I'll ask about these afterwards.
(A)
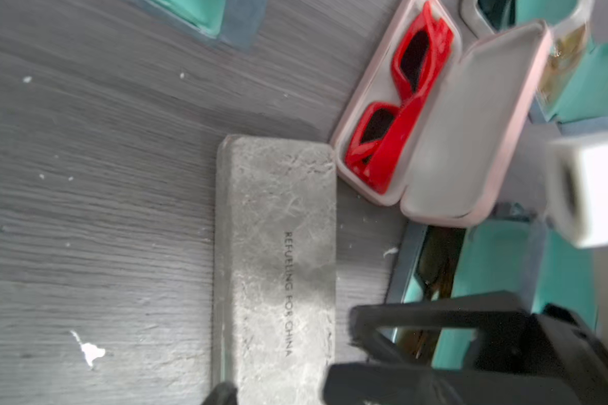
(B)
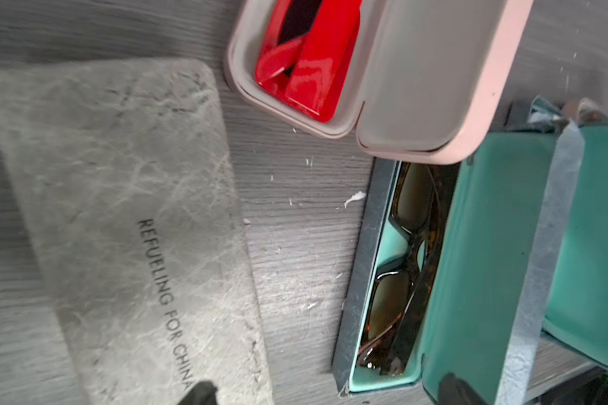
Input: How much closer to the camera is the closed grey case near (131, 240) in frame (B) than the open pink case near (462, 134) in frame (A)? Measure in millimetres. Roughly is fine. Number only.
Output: 129
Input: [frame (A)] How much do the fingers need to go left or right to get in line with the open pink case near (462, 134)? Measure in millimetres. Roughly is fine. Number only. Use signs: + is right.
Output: 99
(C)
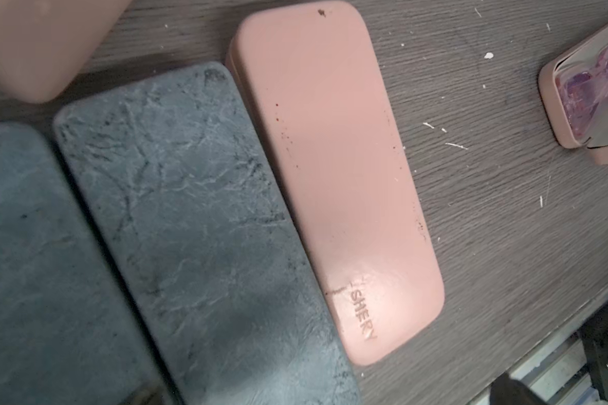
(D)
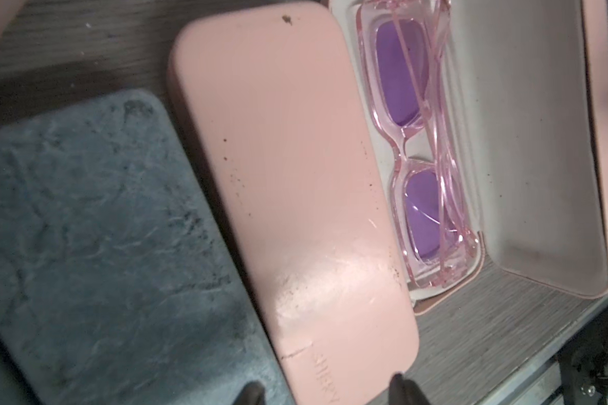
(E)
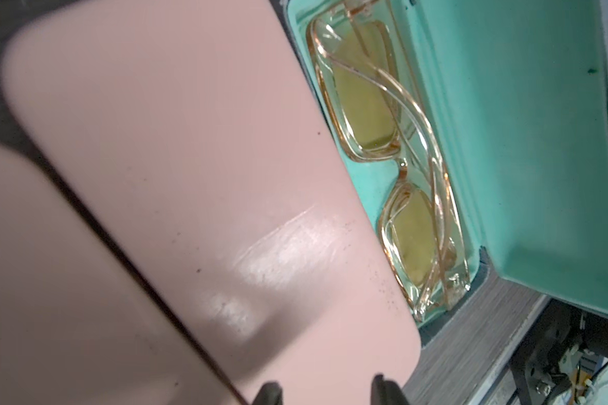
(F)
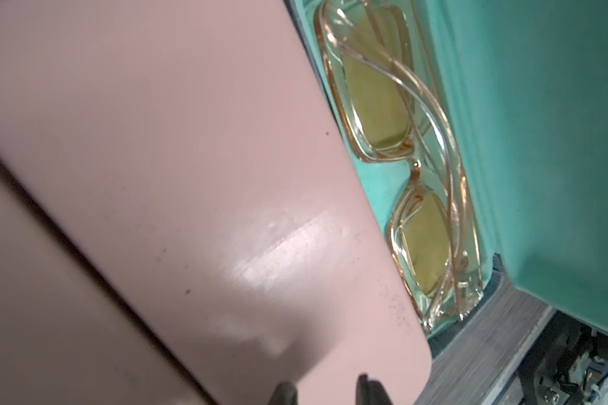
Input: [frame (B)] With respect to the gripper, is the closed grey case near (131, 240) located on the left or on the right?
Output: left
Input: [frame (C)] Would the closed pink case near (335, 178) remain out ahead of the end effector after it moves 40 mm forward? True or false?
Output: True
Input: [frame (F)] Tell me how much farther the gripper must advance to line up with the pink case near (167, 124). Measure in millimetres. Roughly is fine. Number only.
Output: 10
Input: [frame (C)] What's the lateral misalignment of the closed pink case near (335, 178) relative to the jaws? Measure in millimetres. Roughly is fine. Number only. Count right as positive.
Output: 6
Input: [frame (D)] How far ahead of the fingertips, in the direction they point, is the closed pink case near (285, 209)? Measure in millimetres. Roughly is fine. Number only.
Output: 53
